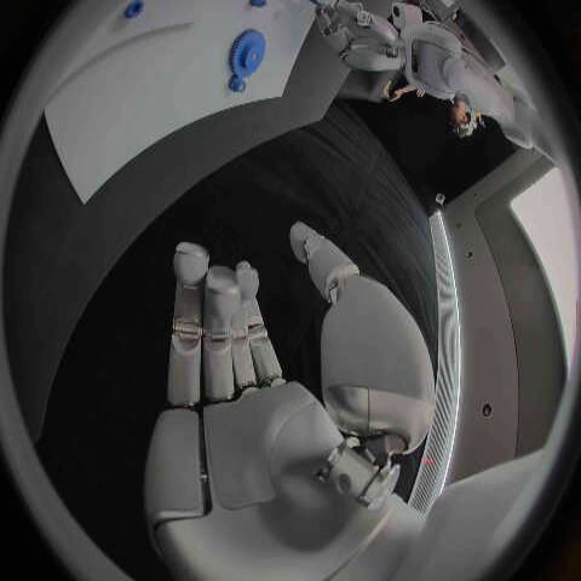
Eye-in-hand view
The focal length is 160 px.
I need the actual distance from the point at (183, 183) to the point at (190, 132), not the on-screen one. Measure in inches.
Approx. 3.3 inches

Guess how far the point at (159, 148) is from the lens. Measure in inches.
Approx. 5.7 inches

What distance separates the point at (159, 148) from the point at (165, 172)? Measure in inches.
Approx. 1.6 inches

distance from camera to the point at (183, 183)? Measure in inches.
Approx. 9.3 inches

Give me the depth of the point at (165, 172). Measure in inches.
Approx. 7.2 inches

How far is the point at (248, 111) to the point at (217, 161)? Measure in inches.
Approx. 4.1 inches

